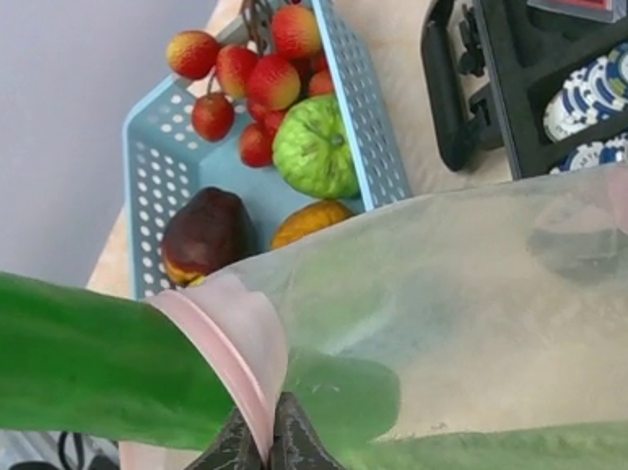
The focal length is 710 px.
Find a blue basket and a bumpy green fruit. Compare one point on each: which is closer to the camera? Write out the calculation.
Blue basket: pixel (174, 165), depth: about 62.6 cm
Bumpy green fruit: pixel (314, 163), depth: about 46.5 cm
Comparison: 46.5 < 62.6
Closer to the camera: bumpy green fruit
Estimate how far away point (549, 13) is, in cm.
40.7
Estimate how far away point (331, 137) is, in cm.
46.8
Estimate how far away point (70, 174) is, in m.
0.745
